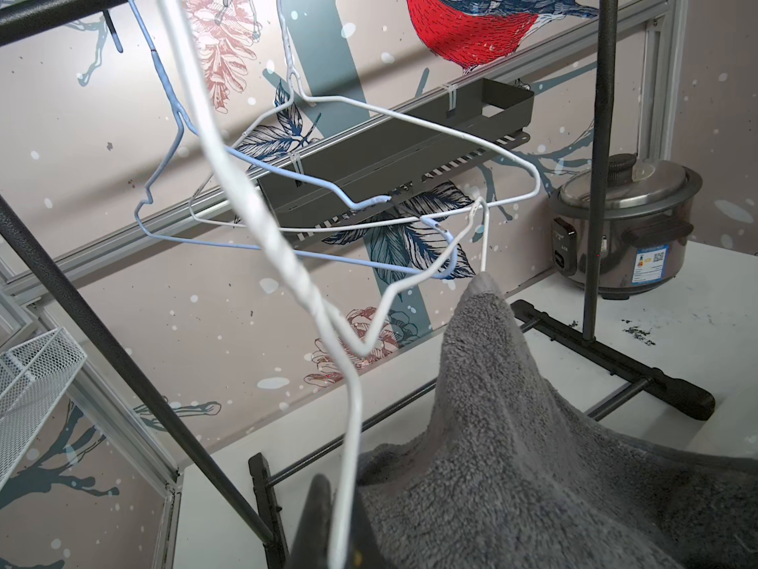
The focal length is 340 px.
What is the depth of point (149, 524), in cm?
62.8
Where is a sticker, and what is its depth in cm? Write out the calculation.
Position in the image: (650, 259)
Edge pixels: (646, 283), (653, 247)
Span in the image = √((653 - 646)² + (283 - 247)²) = 37 px
True span ≈ 6.3 cm
Depth = focal length · true span / span in the image = 340 · 6.3 / 37 = 57.9 cm
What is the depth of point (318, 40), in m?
0.529
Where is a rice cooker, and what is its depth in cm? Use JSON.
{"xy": [650, 190], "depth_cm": 54.6}
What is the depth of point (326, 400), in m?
0.693
